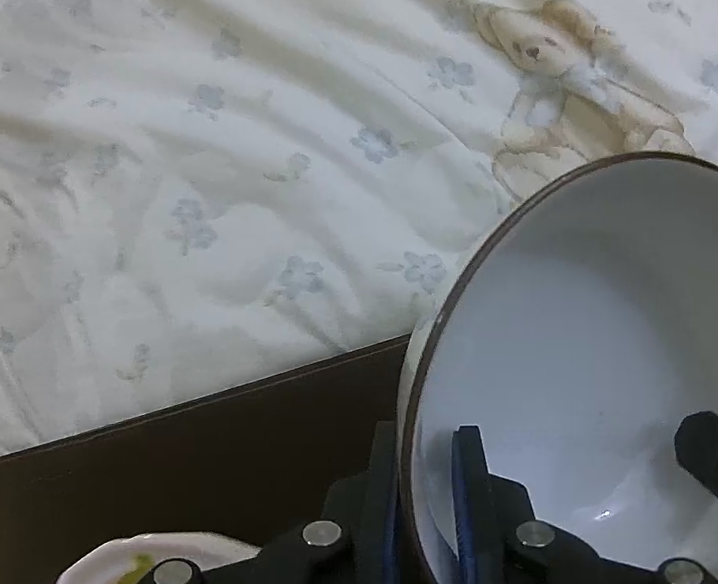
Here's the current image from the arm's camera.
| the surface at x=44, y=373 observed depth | 238 mm |
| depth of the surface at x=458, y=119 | 224 mm |
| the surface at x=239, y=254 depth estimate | 229 mm |
